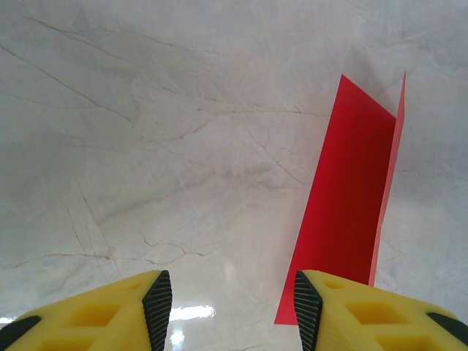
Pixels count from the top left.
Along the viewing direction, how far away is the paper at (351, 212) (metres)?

0.234 m

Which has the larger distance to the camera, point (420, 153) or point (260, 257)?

point (420, 153)

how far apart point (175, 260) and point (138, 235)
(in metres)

0.026 m

